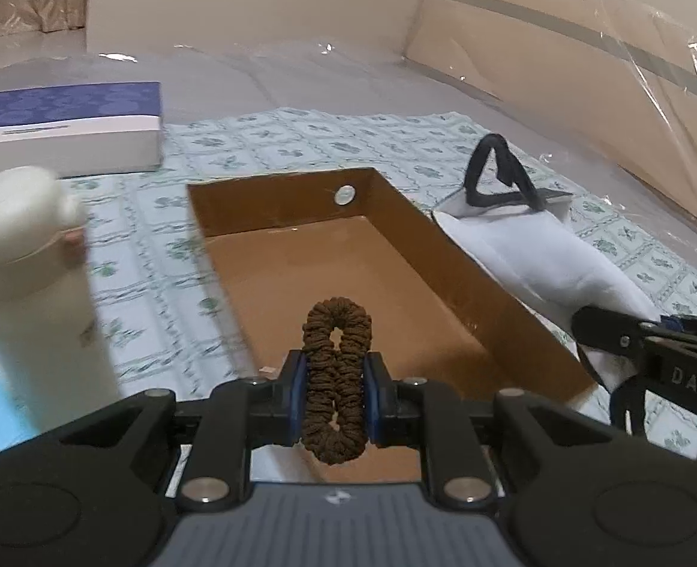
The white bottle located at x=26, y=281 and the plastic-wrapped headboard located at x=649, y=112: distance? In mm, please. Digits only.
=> 1319
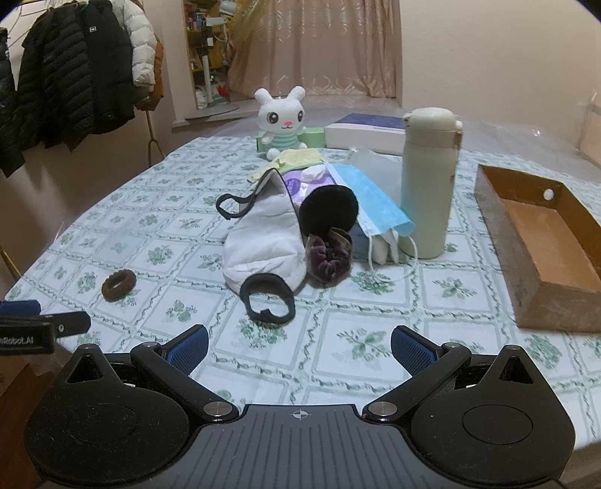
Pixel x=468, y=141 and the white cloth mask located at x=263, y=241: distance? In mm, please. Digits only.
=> 844
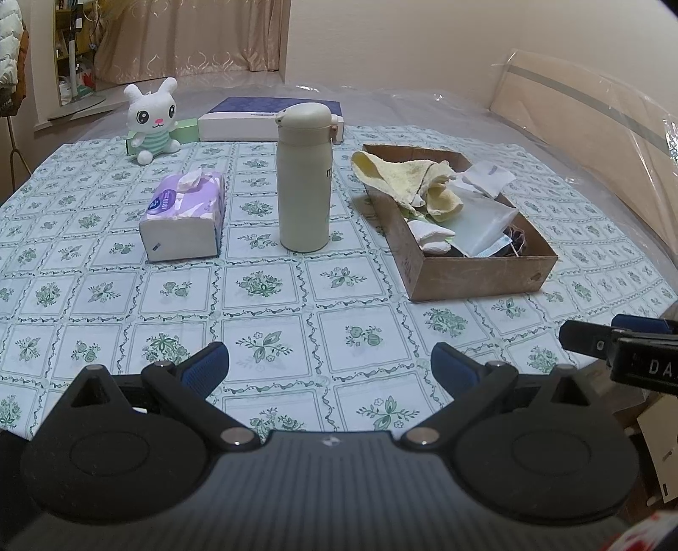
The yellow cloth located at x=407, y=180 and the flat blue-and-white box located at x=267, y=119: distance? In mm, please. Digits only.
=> 399
